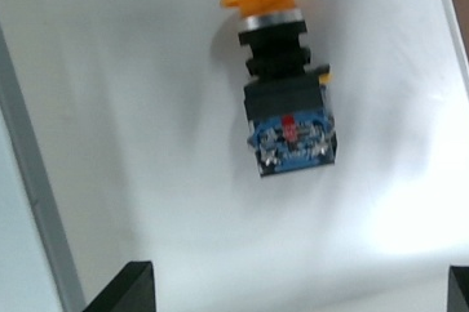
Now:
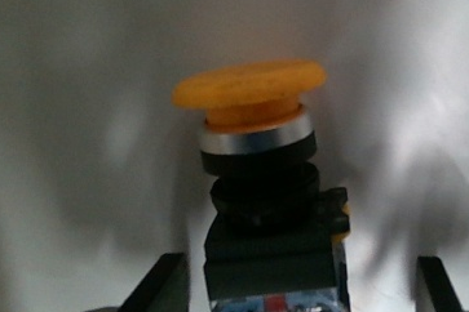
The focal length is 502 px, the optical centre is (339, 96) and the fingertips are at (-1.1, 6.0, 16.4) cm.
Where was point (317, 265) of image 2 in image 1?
[311, 94]
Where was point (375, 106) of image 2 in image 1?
[344, 15]
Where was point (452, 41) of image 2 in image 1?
out of view
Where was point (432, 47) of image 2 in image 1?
out of view
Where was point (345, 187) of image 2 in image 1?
[329, 64]
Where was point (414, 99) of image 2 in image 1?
[367, 10]
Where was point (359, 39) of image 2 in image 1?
out of view
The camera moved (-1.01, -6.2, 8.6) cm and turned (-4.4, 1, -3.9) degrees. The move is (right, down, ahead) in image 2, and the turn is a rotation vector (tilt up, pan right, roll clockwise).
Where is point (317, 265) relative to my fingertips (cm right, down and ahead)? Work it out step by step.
Match in image 1: (311, 94)
Lens distortion: small
With the camera's turn undone = (311, 94) rotated by (4.4, -1, 3.9) degrees = (304, 53)
Parallax in y = 53 − 265 = -212 px
Pixels from centre = 53 − 96 = -43 px
Depth = (focal length × move down − pixels from centre × move ahead) / parallax = (502 × (-6.2) − (-43) × 8.6) / (-212) = (-3112.4 − (-369.8)) / (-212) = -2742.6 / (-212) = 12.9 cm
Right of the camera = (x − centre x) × depth / focal length = (317 − 339) × 12.9 / 502 = -0.6 cm
Down from the camera = (y − centre y) × depth / focal length = (265 − 96) × 12.9 / 502 = 4.3 cm
From the fingertips = (right, down, depth) − fingertips = (-0.6, 4.3, 12.9) − (-1.1, 6.0, 16.4) = (0.5, -1.7, -3.5) cm
Between the fingers? no
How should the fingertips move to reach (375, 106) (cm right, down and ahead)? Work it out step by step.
Match in image 1: (344, 15)
Lens distortion: small
With the camera's turn undone = (344, 15) rotated by (4.4, -1, 3.9) degrees = (342, -25)
Parallax in y = -25 − 106 = -131 px
Pixels from centre = -25 − 96 = -121 px
Depth = (focal length × move down − pixels from centre × move ahead) / parallax = (502 × (-6.2) − (-121) × 8.6) / (-131) = (-3112.4 − (-1040.6)) / (-131) = -2071.8 / (-131) = 15.8 cm
Right of the camera = (x − centre x) × depth / focal length = (375 − 339) × 15.8 / 502 = 1.1 cm
Down from the camera = (y − centre y) × depth / focal length = (106 − 96) × 15.8 / 502 = 0.3 cm
From the fingertips = (right, down, depth) − fingertips = (1.1, 0.3, 15.8) − (-1.1, 6.0, 16.4) = (2.2, -5.7, -0.6) cm
Between the fingers? no
